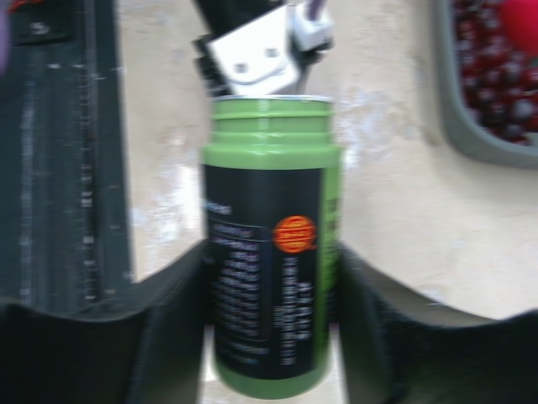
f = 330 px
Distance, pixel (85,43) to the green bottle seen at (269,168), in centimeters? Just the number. 42.8
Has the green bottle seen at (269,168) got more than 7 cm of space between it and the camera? yes
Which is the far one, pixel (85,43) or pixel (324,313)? pixel (85,43)
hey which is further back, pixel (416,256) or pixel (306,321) pixel (416,256)
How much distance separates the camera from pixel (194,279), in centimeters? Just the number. 10.4
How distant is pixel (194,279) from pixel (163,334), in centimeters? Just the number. 3.0
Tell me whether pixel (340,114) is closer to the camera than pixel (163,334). no
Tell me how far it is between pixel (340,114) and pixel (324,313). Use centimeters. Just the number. 29.4
